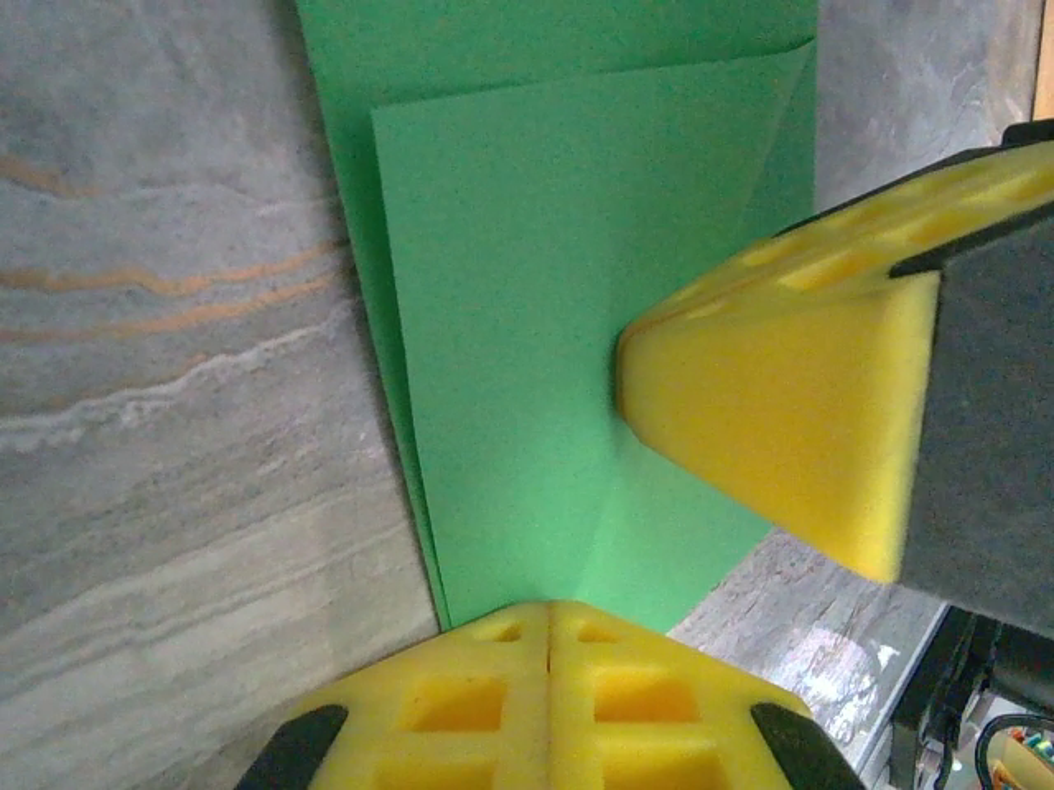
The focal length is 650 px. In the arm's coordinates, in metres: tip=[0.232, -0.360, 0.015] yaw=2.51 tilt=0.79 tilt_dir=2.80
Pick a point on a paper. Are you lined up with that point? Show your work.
Paper: at (379, 53)
Spot straight below the gripper: (535, 633)
Gap right in the image ≈ -0.022 m
Gap up in the image ≈ 0.073 m
Image right, in the arm's axes = (cos(yaw), sin(yaw)) = (cos(2.51), sin(2.51)) = (-0.807, 0.590)
Image up, in the arm's axes = (-sin(yaw), cos(yaw)) = (-0.590, -0.807)
Move = gap right * image right + gap up * image up = -0.022 * (-0.807, 0.590) + 0.073 * (-0.590, -0.807) = (-0.025, -0.072) m
Goal = tip + move = (0.232, -0.360) + (-0.025, -0.072) = (0.207, -0.432) m
Distance to move = sqrt((-0.025)^2 + (-0.072)^2) = 0.076 m
Lined up (within 0.02 m)? 0.076 >= 0.02, so no
